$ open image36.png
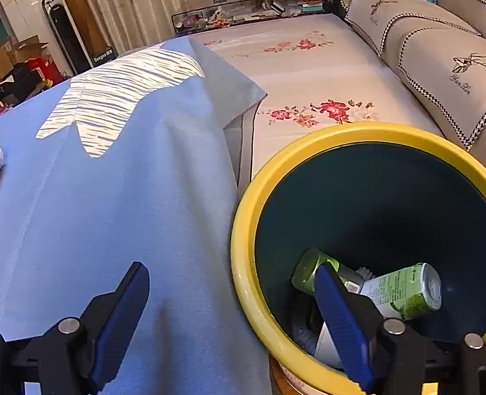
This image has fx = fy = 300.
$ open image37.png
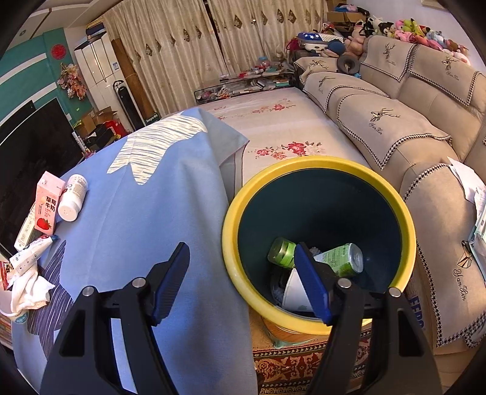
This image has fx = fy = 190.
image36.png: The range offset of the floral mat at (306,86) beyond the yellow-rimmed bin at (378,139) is 96.6 centimeters.
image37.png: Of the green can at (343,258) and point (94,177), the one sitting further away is point (94,177).
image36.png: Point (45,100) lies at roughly 31.2 centimeters from the camera.
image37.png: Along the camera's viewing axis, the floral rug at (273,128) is 130.4 centimeters out.
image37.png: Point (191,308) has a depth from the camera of 11.8 centimeters.
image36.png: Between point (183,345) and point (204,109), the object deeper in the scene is point (204,109).
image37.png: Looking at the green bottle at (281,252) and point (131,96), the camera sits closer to the green bottle at (281,252).
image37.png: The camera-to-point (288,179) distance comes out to 26.8 centimeters.
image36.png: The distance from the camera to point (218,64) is 35.3 centimeters.
